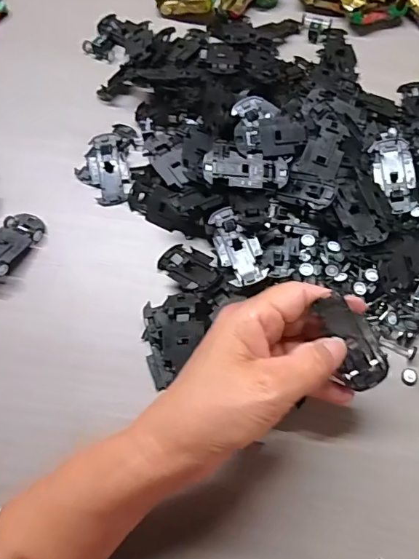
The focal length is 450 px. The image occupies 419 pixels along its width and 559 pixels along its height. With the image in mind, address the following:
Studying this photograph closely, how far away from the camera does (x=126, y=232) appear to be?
37.6 centimetres

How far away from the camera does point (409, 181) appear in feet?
1.121

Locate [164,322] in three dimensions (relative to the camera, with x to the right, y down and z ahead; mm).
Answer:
(-30, 31, 326)

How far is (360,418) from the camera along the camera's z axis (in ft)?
0.980

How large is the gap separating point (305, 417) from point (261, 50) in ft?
1.131

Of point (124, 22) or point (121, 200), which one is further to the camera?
point (124, 22)

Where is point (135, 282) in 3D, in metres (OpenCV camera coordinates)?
(-0.055, 0.003, 0.355)

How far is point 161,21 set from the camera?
0.465m

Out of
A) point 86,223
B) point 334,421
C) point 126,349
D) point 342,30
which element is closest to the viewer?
point 334,421

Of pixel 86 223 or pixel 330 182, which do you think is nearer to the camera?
pixel 330 182

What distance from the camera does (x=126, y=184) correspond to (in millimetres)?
391

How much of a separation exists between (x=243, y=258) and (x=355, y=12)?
0.298m

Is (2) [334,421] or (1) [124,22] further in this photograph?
(1) [124,22]

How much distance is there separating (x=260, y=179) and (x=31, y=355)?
0.214m

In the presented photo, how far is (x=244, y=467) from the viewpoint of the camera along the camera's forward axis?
0.973ft

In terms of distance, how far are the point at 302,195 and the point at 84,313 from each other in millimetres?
188

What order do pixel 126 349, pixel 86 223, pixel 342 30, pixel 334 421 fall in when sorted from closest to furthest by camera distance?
1. pixel 334 421
2. pixel 126 349
3. pixel 86 223
4. pixel 342 30

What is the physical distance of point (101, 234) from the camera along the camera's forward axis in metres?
0.376

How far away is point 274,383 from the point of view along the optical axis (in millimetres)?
223

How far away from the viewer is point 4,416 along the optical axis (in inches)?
13.05

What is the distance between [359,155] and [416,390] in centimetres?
18.9

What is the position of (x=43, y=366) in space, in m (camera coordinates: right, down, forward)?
(-0.118, 0.063, 0.341)
